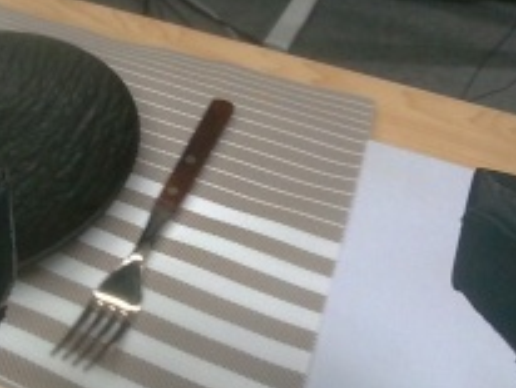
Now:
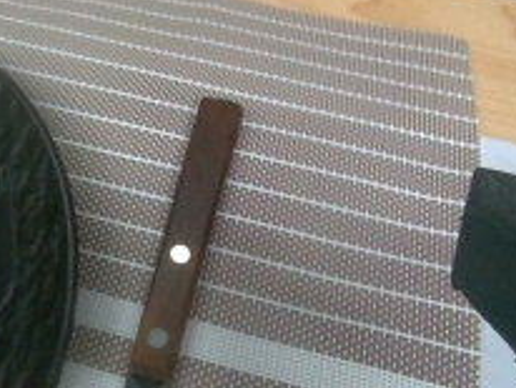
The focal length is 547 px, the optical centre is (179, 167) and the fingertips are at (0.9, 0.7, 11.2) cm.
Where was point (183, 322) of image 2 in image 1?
[185, 192]
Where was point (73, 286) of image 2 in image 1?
[130, 168]
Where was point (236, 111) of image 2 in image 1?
[230, 109]
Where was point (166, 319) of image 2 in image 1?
[179, 184]
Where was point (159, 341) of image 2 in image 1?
[173, 192]
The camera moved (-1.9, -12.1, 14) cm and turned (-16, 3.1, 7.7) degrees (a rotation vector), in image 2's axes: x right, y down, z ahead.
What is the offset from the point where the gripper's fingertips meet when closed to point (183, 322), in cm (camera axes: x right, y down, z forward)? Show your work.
In image 1: (185, 192)
Lens distortion: small
Without the rotation = (185, 192) rotated by (16, -3.1, -7.7) degrees = (148, 38)
Disparity in y = 38 - 322 = -284 px
Pixels from centre = 38 - 167 = -129 px
Depth = (focal length * move down - pixels from centre * move ahead) / disparity = (547 * (-12.1) - (-129) * 14) / (-284) = (-6618.7 - (-1806)) / (-284) = -4812.7 / (-284) = 16.9 cm
Right of the camera = (x - centre x) * depth / focal length = (183 - 179) * 16.9 / 547 = 0.1 cm
Down from the camera = (y - centre y) * depth / focal length = (322 - 167) * 16.9 / 547 = 4.8 cm
Offset = (right, down, depth) - fingertips = (0.1, 4.8, 16.9) - (0.9, 0.7, 11.2) = (-0.8, 4.1, 5.7) cm
Between the fingers? no
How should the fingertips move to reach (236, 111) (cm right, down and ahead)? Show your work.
In image 1: (230, 109)
Lens distortion: small
Without the rotation = (230, 109) rotated by (16, -3.1, -7.7) degrees = (183, -59)
Disparity in y = -59 - 111 = -170 px
Pixels from centre = -59 - 167 = -226 px
Depth = (focal length * move down - pixels from centre * move ahead) / disparity = (547 * (-12.1) - (-226) * 14) / (-170) = (-6618.7 - (-3164)) / (-170) = -3454.7 / (-170) = 20.3 cm
Right of the camera = (x - centre x) * depth / focal length = (236 - 179) * 20.3 / 547 = 2.1 cm
Down from the camera = (y - centre y) * depth / focal length = (111 - 167) * 20.3 / 547 = -2.1 cm
Offset = (right, down, depth) - fingertips = (2.1, -2.1, 20.3) - (0.9, 0.7, 11.2) = (1.2, -2.8, 9.1) cm
Between the fingers? no
